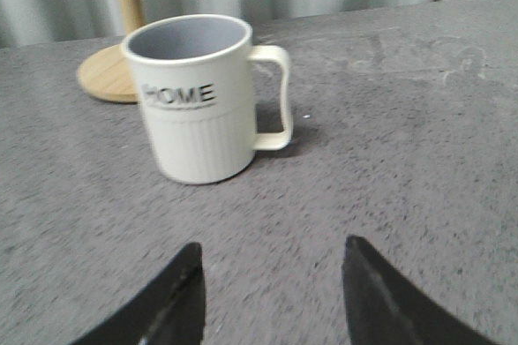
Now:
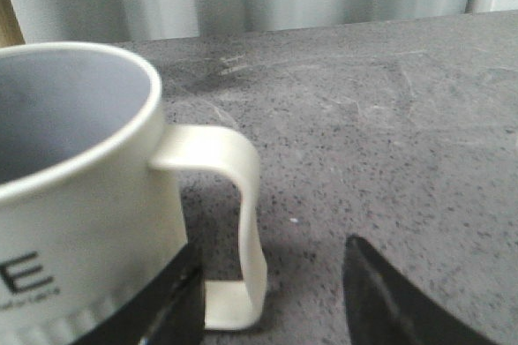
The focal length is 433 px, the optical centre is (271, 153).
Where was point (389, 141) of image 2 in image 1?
[366, 79]
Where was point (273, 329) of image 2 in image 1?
[295, 155]
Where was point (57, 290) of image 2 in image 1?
[215, 103]
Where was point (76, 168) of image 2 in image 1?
[227, 51]
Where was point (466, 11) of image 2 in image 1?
out of view
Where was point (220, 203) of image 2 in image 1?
[265, 110]
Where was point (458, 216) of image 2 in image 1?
[398, 111]
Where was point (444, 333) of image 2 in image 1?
on the gripper
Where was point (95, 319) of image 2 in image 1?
[225, 122]
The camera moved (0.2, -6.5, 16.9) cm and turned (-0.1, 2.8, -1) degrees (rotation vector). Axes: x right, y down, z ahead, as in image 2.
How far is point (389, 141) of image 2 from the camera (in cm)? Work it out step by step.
Match in image 1: (366, 79)
Lens distortion: small
Without the rotation = (366, 79) rotated by (0.1, -2.8, 1) degrees = (345, 80)
Disparity in y = 80 - 141 = -61 px
Pixels from centre = 80 - 153 = -73 px
Depth = (focal length * move down - pixels from centre * move ahead) / disparity = (433 * (-6.5) - (-73) * 16.9) / (-61) = (-2814.5 - (-1233.7)) / (-61) = -1580.8 / (-61) = 25.9 cm
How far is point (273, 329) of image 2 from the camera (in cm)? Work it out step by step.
Match in image 1: (295, 155)
Lens distortion: small
Without the rotation = (295, 155) rotated by (0.1, -2.8, 1) degrees = (274, 154)
Disparity in y = 154 - 329 = -175 px
Pixels from centre = 154 - 153 = 1 px
Depth = (focal length * move down - pixels from centre * move ahead) / disparity = (433 * (-6.5) - 1 * 16.9) / (-175) = (-2814.5 - 16.9) / (-175) = -2831.4 / (-175) = 16.2 cm
